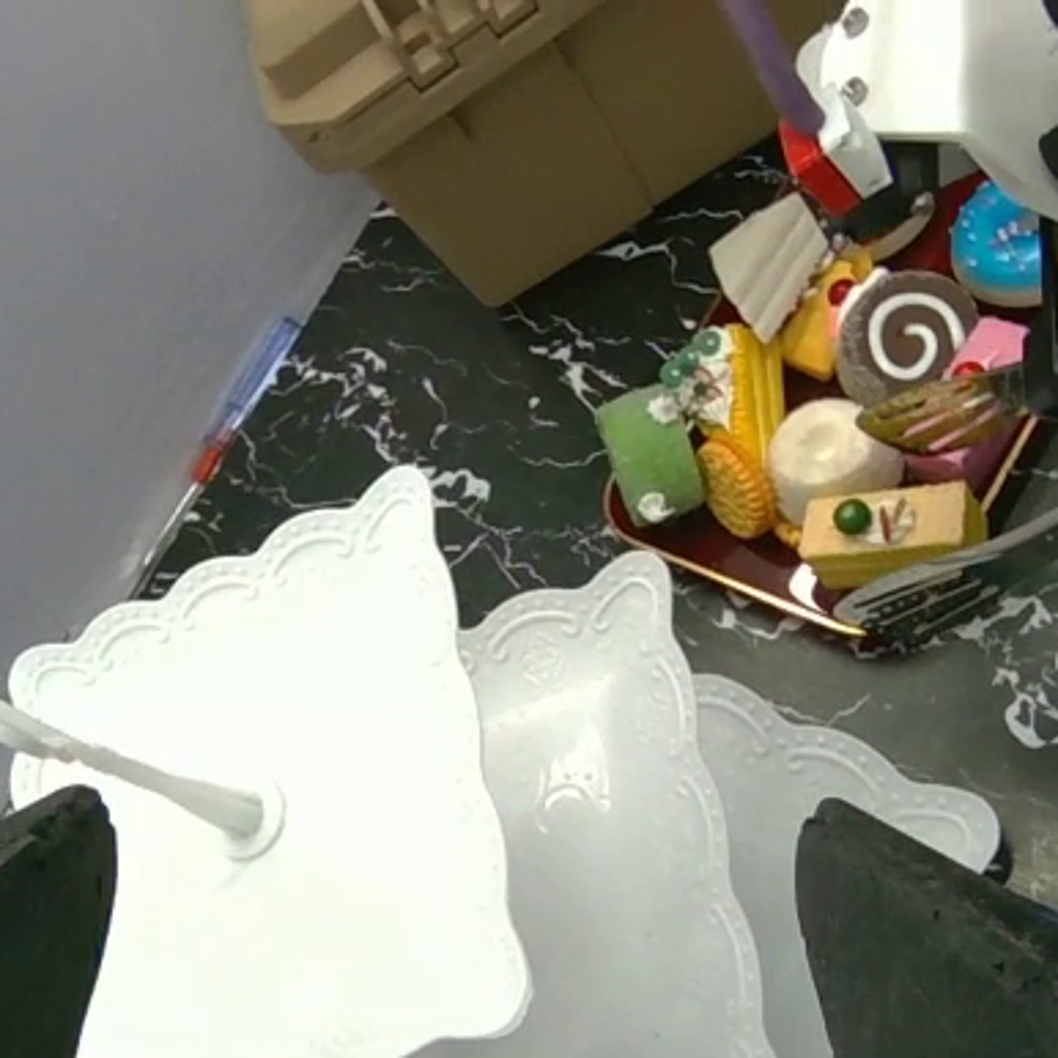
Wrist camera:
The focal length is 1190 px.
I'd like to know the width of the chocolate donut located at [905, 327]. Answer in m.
around 0.059 meters
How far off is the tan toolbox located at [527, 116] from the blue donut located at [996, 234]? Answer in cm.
around 21.6 centimeters
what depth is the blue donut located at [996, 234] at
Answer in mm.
around 503 millimeters
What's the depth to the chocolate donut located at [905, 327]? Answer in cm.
around 49.8 centimeters
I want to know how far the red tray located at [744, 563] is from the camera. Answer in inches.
around 21.2 inches
